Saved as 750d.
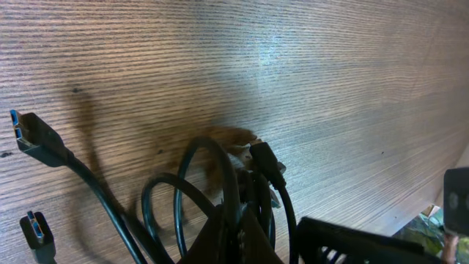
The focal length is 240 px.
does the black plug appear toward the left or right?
left
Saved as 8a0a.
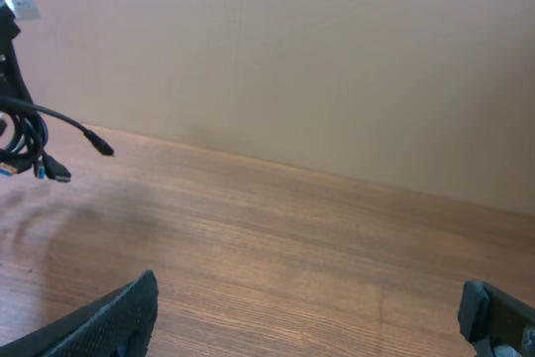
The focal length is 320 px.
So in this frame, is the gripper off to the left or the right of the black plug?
right
